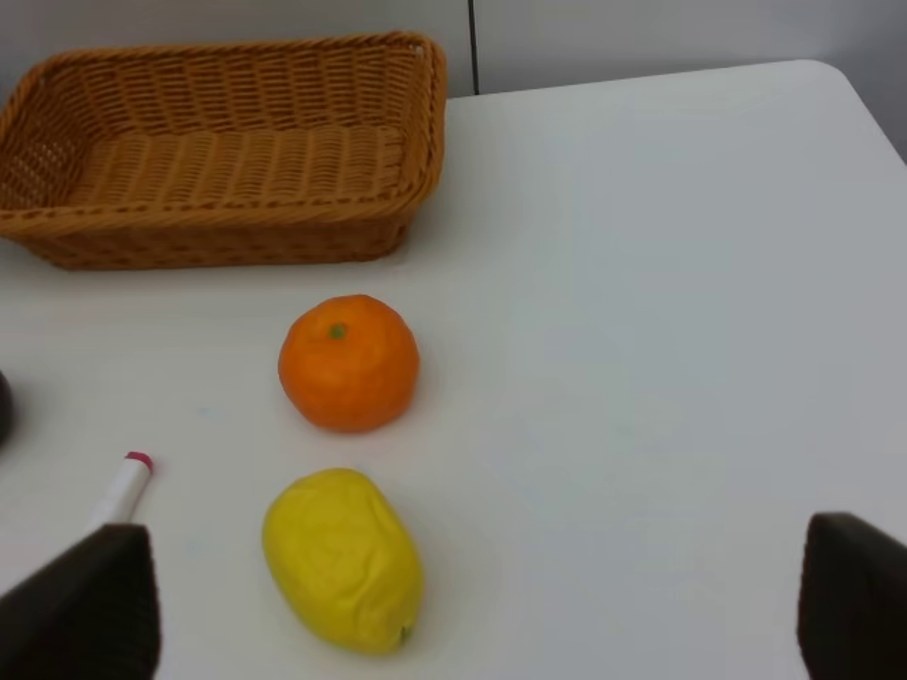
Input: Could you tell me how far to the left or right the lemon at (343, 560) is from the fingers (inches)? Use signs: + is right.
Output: -1.8
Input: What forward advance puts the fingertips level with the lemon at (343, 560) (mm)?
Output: 188
